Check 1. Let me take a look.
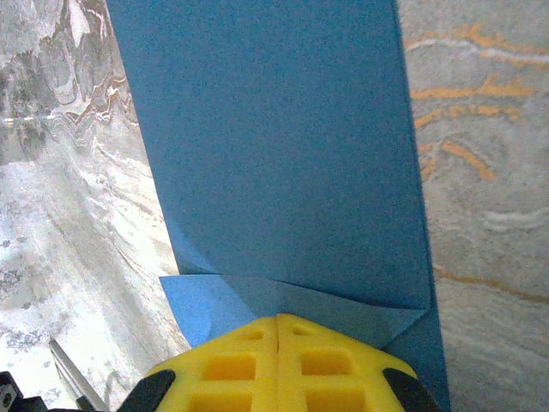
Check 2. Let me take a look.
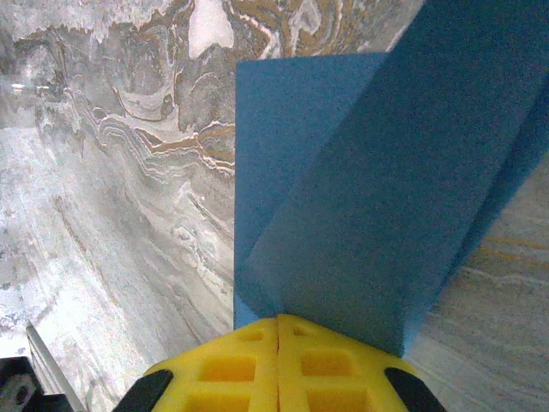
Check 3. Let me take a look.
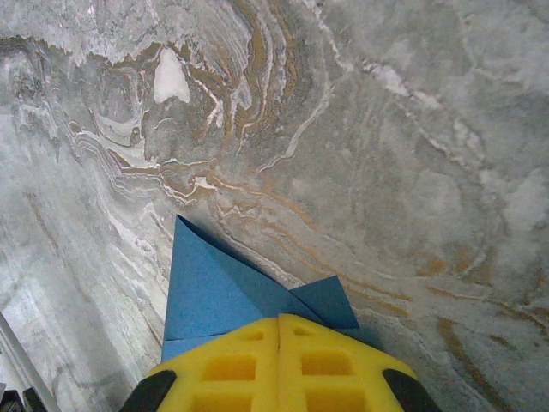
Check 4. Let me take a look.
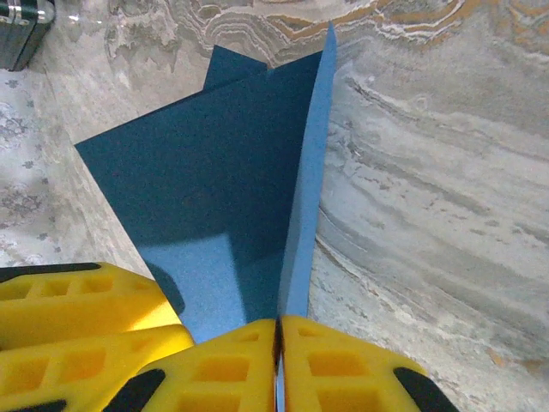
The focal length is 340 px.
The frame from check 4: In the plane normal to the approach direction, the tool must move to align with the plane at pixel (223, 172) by 2 cm to the left and 4 cm up.
